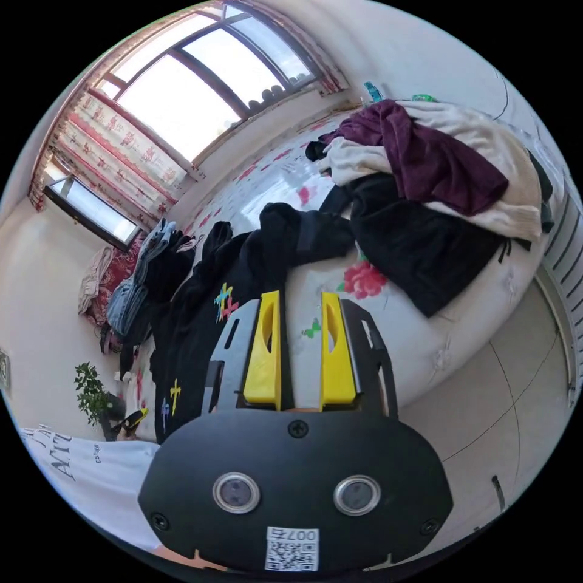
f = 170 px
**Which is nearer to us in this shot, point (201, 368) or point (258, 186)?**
point (201, 368)

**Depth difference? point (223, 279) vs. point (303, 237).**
155 mm

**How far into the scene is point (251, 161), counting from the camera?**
1365 mm

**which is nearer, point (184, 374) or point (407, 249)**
point (407, 249)

